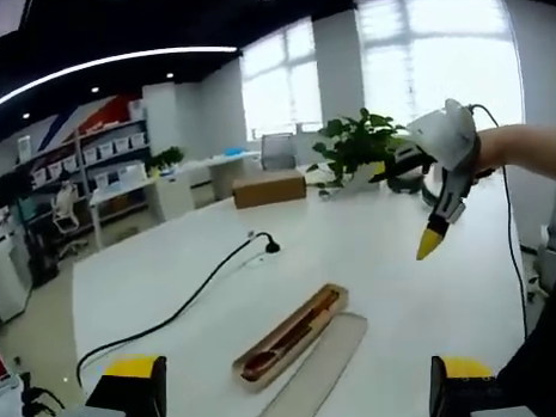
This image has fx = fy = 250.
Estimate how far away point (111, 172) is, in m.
3.554
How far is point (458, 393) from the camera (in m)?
0.068
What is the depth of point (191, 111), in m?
4.460
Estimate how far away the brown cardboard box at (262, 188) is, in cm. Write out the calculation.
True size ≈ 28.9 cm
Endpoints: (233, 194), (303, 181)
Size in the image = √((303 - 233)² + (194 - 181)²) = 71 px
Depth = focal length × true size / size in the image = 250 × 28.9 / 71 = 101.8 cm
